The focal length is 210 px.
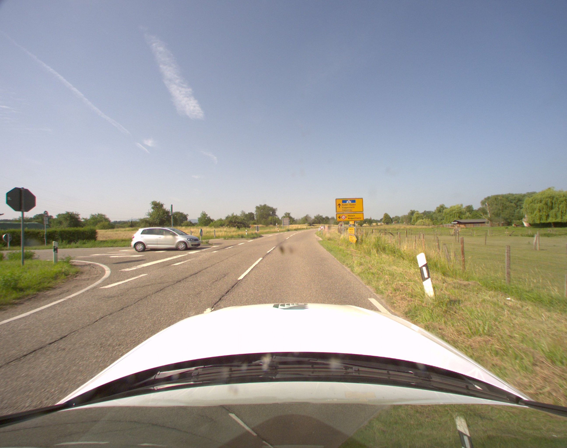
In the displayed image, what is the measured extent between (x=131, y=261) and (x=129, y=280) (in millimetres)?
4659

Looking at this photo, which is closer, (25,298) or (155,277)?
(25,298)

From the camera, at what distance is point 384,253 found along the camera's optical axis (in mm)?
10995

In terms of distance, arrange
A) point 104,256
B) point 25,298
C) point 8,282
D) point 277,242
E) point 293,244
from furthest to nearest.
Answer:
1. point 277,242
2. point 293,244
3. point 104,256
4. point 8,282
5. point 25,298

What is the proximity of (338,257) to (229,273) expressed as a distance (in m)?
4.89

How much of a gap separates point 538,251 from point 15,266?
3264cm

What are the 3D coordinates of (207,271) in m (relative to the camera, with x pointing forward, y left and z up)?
(7.34, 2.78, -1.65)

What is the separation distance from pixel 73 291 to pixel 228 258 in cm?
552

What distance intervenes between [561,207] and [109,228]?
147133mm

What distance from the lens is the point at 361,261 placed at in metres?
8.17

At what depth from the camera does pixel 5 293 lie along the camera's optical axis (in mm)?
4813

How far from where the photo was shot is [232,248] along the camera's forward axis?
582 inches

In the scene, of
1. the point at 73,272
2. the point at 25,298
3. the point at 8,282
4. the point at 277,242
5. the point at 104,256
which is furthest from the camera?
the point at 277,242

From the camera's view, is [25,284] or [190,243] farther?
[190,243]

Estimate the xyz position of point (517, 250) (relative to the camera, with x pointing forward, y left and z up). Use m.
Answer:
(18.64, -20.18, -2.44)

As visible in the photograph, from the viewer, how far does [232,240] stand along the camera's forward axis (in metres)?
24.2

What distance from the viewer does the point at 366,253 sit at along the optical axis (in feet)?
37.3

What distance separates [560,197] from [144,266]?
105m

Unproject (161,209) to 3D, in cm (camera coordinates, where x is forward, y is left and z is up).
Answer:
(5954, 3532, 381)

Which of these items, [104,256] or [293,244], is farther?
[293,244]

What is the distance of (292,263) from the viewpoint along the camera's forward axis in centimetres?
863

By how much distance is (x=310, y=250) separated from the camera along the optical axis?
43.1ft

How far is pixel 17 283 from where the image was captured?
5123mm
